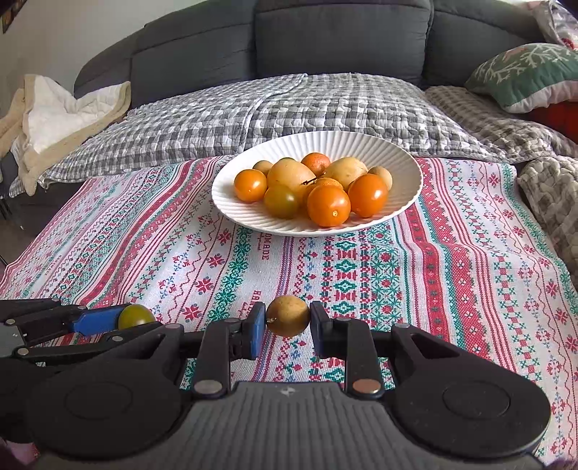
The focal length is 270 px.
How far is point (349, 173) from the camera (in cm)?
23.7
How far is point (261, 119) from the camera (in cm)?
38.1
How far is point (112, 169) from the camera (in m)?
0.45
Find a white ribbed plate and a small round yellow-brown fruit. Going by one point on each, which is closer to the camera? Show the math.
White ribbed plate: at (365, 145), depth: about 29.8 cm
Small round yellow-brown fruit: at (288, 315), depth: about 12.8 cm
Depths: 12.8 < 29.8
Answer: small round yellow-brown fruit
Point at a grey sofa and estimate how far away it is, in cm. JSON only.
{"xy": [343, 36], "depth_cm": 60.4}
